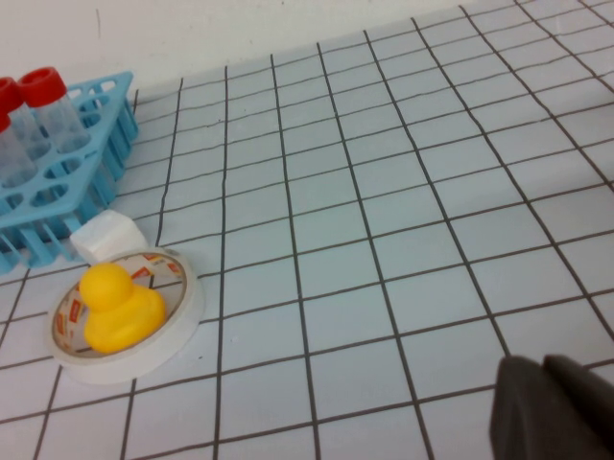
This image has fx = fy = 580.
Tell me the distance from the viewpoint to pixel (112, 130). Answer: Looks like 458 mm.
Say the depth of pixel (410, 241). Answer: Pixel (410, 241) sits about 348 mm away.
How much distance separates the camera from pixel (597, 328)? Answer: Roughly 280 mm from the viewpoint.
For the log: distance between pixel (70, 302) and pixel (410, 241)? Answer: Looks like 207 mm.
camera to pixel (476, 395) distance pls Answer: 267 mm from the camera.
